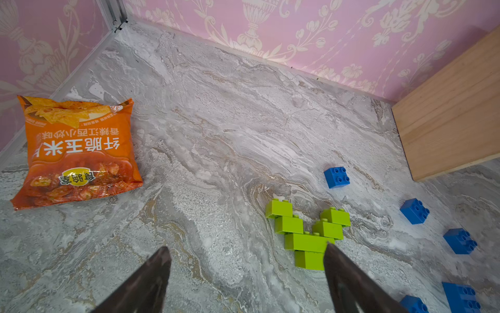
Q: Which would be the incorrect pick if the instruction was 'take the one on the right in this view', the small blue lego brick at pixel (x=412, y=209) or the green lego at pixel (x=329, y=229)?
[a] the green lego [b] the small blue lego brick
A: a
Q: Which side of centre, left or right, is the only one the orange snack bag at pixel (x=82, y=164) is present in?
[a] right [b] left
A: b
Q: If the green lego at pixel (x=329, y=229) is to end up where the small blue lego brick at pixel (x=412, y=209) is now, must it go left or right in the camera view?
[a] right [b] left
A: a
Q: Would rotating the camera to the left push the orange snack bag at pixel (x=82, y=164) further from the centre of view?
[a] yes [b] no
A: b
